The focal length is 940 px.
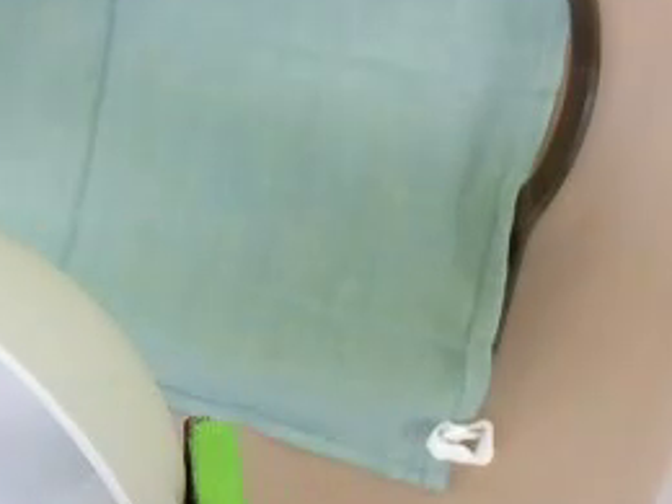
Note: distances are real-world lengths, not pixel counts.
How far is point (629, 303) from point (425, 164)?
0.116m

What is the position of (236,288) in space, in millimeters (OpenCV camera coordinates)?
(-43, 16, 411)

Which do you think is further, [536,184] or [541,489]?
[541,489]

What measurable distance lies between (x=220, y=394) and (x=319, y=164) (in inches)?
4.40

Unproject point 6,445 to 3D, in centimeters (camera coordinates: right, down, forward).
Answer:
(-5.7, 3.5, 15.6)

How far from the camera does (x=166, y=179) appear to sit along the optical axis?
0.411 m

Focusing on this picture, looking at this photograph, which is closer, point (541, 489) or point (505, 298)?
point (505, 298)

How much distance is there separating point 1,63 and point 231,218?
12.9 cm

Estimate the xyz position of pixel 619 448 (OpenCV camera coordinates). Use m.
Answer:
(0.139, 0.094, 0.435)

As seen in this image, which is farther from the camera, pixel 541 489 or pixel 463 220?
pixel 541 489

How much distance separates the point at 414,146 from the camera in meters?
0.403

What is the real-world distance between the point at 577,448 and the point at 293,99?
0.695 ft

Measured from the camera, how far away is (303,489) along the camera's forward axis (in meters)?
0.448

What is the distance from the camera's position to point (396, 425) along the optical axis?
1.364ft

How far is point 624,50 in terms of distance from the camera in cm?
39.8

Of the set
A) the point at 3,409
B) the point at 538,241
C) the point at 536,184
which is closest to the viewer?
the point at 3,409

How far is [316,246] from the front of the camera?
41.0 centimetres

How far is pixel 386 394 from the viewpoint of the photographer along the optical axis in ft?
1.342

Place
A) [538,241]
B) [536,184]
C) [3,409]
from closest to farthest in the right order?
[3,409] → [536,184] → [538,241]

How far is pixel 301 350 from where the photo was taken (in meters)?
0.409

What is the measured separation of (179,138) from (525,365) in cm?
18.9

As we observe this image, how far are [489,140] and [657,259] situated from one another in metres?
0.098

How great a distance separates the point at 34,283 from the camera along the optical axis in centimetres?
11.8
